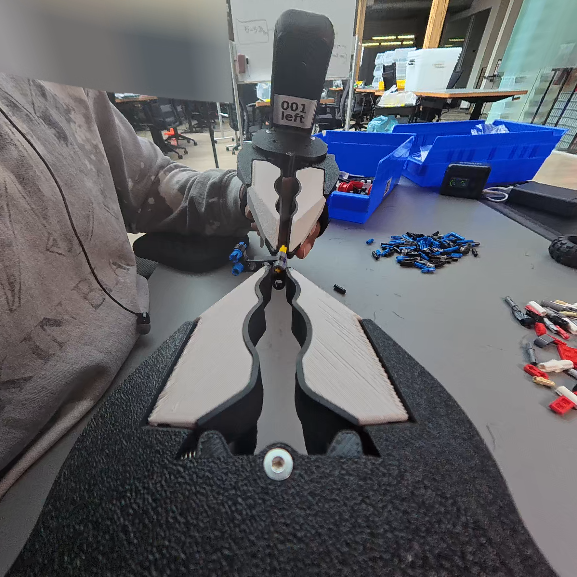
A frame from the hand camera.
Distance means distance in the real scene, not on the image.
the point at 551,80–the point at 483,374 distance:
625.2cm
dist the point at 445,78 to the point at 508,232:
459.0cm
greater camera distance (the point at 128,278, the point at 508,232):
the point at 508,232
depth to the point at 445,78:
366.7cm
